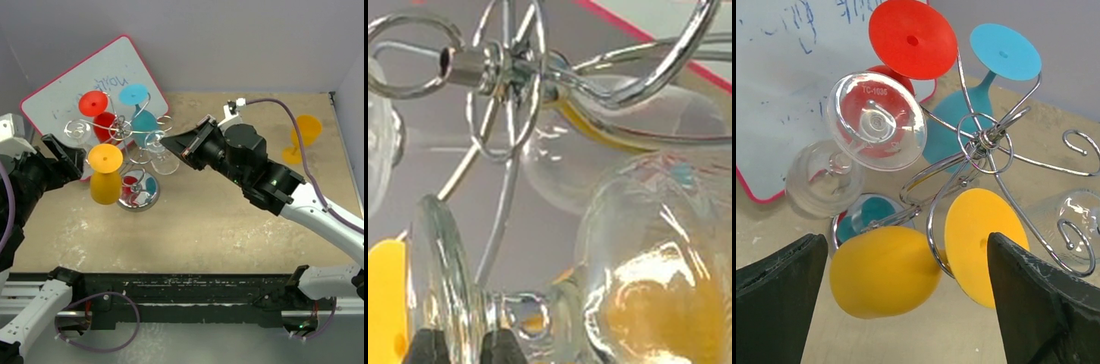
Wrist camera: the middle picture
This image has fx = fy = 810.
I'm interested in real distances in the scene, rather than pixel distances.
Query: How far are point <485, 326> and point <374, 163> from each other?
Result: 7.9 inches
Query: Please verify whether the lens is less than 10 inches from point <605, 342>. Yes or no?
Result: yes
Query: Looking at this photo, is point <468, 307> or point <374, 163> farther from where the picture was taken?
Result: point <374, 163>
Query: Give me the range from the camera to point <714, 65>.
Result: 21.3 inches
